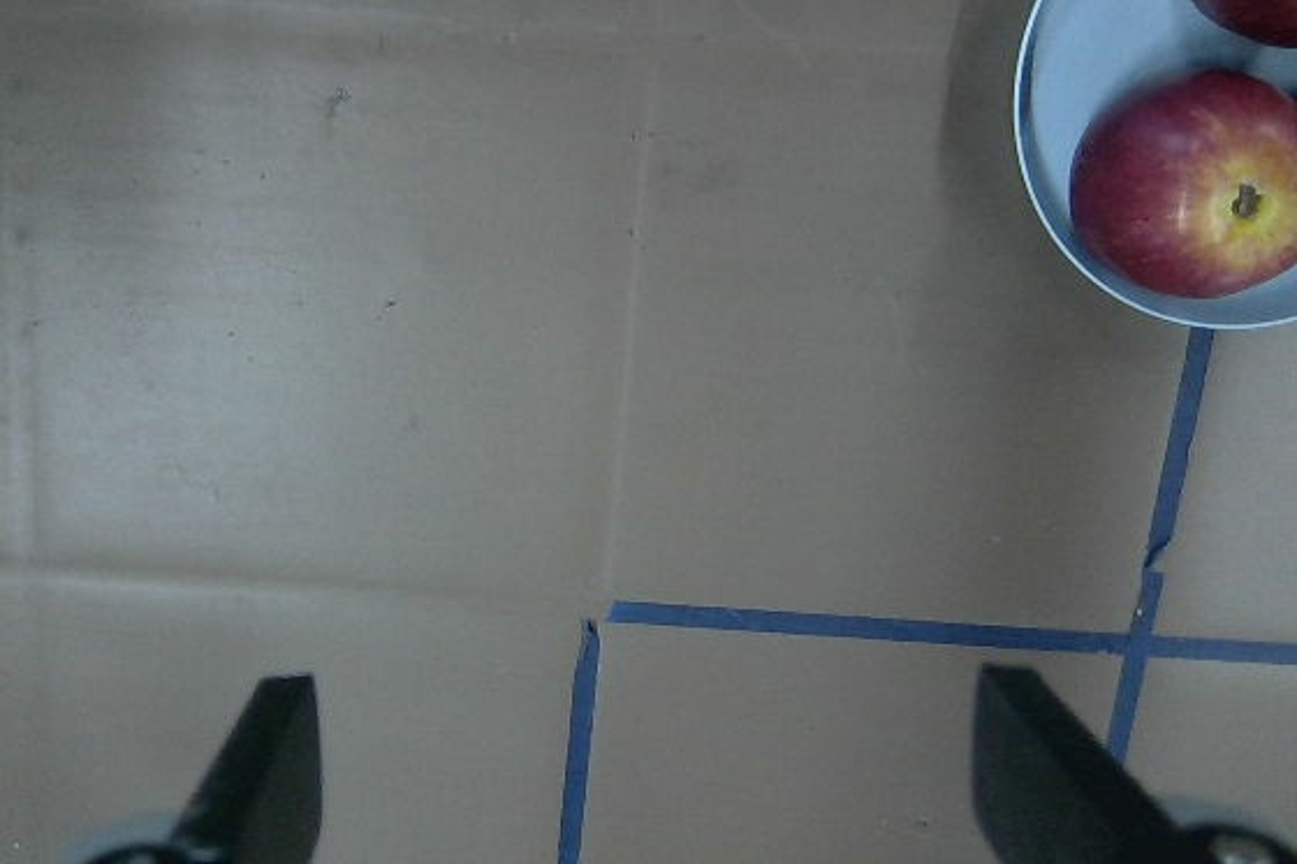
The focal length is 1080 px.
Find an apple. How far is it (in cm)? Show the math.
Location: (1186, 167)
Edge pixels: (1183, 77), (1183, 295)
Span in the image = 295 − 77 = 218 px
Actual span ≈ 7.4 cm
Distance from the camera = focal length × actual span / span in the image = 1080 × 7.4 / 218 = 36.7 cm
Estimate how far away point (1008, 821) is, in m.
0.134
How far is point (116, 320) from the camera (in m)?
0.436
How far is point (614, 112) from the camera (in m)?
0.417
